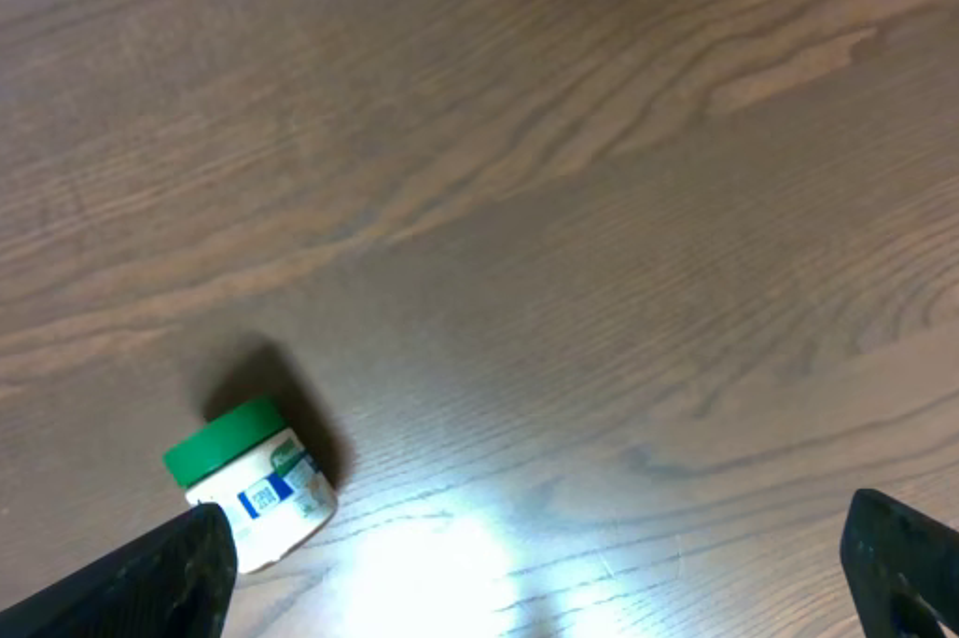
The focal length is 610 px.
<question>The gripper must shift which way to line up with the jar, left or right? Return JSON.</question>
<answer>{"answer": "left"}</answer>
<question>Tell me how far the end effector's fingertips are from the green lid. (in millimetres) Return JSON.</question>
<answer>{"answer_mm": 292}</answer>
<question>If the end effector travels 400 mm straight along where it's pointed, does it stop short of the jar? Return JSON.</question>
<answer>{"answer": false}</answer>
